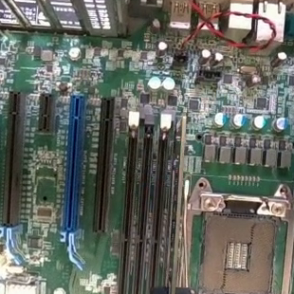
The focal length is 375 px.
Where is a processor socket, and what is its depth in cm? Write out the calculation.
Pixel: (235, 255)
Opposite edges: (204, 254), (272, 259)
Size in the image = sqrt((272 - 204)^2 + (259 - 254)^2) = 68 px
Real size: about 4.8 cm
Distance from the camera = focal length * real size / size in the image = 375 * 4.8 / 68 = 26.5 cm
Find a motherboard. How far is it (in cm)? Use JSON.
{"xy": [36, 197], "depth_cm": 25.5}
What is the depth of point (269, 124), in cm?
25.4
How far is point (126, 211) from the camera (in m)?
0.253
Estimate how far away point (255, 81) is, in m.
0.242
